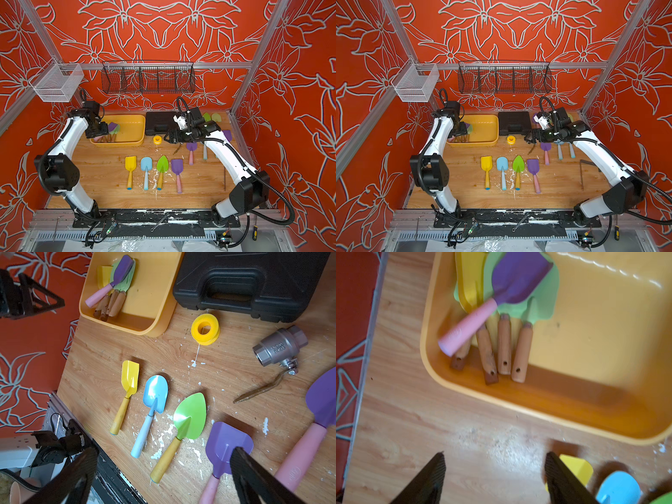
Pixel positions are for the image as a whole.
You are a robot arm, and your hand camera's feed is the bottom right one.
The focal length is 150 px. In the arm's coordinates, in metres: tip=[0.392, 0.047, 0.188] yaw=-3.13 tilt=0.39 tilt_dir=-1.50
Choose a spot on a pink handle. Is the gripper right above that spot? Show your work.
Pink handle: at (467, 326)
Where the gripper would land: (496, 399)
Gap right in the picture: about -0.038 m
Gap up in the picture: about 0.107 m
Picture right, in the arm's axes = (cos(yaw), sin(yaw)) = (cos(-3.13), sin(-3.13)) = (-1.000, -0.012)
Picture up, in the arm's axes = (-sin(yaw), cos(yaw)) = (0.012, -1.000)
Move = gap right * picture right + gap up * picture up = -0.038 * (-1.000, -0.012) + 0.107 * (0.012, -1.000) = (0.039, -0.107) m
Target = tip + move = (0.392, 0.047) + (0.039, -0.107) = (0.431, -0.060) m
Distance to move = sqrt(0.039^2 + (-0.107)^2) = 0.114 m
Lined up (within 0.02 m)? 0.114 >= 0.02, so no
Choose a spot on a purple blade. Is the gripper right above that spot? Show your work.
Purple blade: at (517, 276)
Where the gripper would land: (496, 399)
Gap right in the picture: about 0.033 m
Gap up in the picture: about 0.182 m
Picture right, in the arm's axes = (cos(yaw), sin(yaw)) = (cos(-3.13), sin(-3.13)) = (-1.000, -0.012)
Picture up, in the arm's axes = (-sin(yaw), cos(yaw)) = (0.012, -1.000)
Move = gap right * picture right + gap up * picture up = 0.033 * (-1.000, -0.012) + 0.182 * (0.012, -1.000) = (-0.031, -0.182) m
Target = tip + move = (0.392, 0.047) + (-0.031, -0.182) = (0.361, -0.135) m
Distance to move = sqrt((-0.031)^2 + (-0.182)^2) = 0.185 m
Lined up (within 0.02 m)? 0.185 >= 0.02, so no
